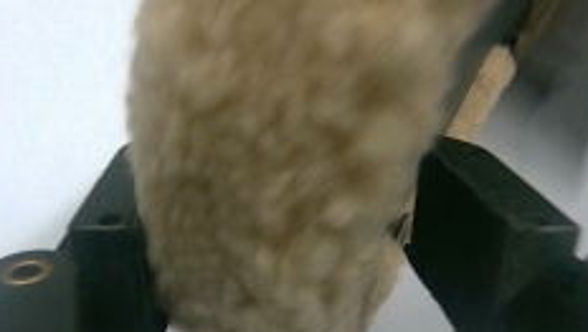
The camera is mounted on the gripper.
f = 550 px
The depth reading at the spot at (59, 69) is 186 millimeters.
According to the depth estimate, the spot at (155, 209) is 77 millimeters from the camera.
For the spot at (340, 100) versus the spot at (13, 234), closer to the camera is the spot at (340, 100).
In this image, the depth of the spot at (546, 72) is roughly 211 millimeters.
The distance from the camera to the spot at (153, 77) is 72 millimeters.
